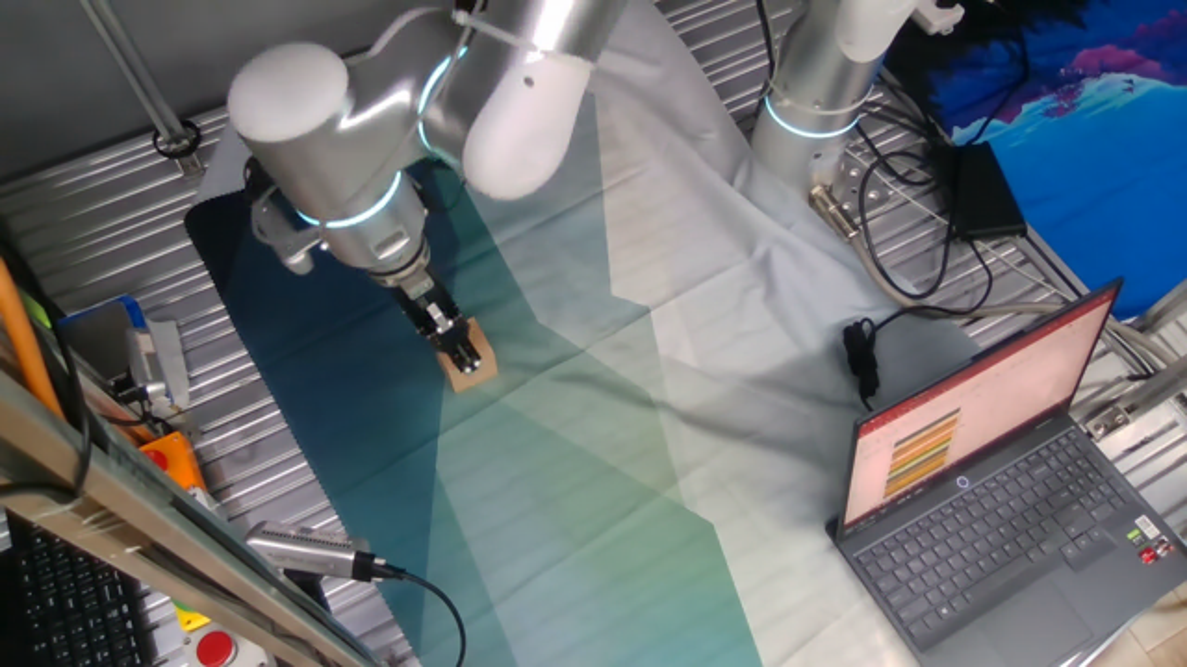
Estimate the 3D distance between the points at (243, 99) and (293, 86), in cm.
3.6
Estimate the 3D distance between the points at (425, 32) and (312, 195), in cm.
15.9
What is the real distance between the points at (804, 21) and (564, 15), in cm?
46.2
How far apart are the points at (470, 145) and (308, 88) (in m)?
0.121
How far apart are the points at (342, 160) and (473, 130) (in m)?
0.119
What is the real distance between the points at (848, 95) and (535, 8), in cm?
54.3
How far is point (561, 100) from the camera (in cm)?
64.5
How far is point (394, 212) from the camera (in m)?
0.757
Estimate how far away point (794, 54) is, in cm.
100.2
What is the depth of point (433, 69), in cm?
65.5
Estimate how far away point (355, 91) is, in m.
0.642
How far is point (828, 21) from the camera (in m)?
0.929
